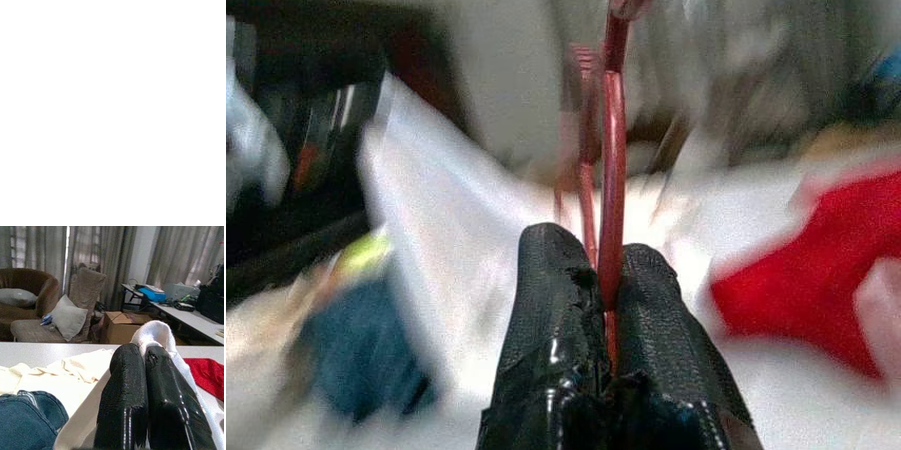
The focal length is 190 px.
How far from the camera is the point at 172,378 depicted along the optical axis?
0.065m

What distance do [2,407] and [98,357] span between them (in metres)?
0.302

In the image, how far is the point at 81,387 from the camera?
1.442ft

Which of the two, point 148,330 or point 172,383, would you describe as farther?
point 148,330

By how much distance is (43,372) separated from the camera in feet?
1.550

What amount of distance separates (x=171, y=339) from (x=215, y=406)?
474 mm

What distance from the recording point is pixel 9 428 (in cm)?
24.9

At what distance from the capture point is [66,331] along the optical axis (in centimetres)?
127.8

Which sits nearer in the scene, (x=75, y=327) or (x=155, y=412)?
(x=155, y=412)

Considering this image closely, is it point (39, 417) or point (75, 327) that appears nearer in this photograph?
point (39, 417)

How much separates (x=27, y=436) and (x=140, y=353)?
22.9cm

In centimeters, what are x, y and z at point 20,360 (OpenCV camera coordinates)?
(-24.3, 6.0, 52.1)

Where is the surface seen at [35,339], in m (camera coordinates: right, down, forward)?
(-0.472, 0.011, 1.214)

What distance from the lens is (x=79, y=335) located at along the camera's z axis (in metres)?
1.343

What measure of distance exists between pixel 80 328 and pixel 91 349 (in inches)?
27.41

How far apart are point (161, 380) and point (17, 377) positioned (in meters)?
0.446

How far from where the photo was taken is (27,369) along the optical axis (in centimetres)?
47.2

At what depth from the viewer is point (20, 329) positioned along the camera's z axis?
1265mm

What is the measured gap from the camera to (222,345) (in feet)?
2.987

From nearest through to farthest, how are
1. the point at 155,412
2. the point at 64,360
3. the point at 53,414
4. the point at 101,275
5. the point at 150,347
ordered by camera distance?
the point at 155,412, the point at 150,347, the point at 53,414, the point at 64,360, the point at 101,275

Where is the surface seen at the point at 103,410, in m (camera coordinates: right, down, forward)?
(-0.003, 0.024, 0.062)

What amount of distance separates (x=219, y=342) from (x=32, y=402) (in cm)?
91.9

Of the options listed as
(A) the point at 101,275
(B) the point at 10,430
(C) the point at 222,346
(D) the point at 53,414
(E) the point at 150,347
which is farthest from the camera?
(A) the point at 101,275
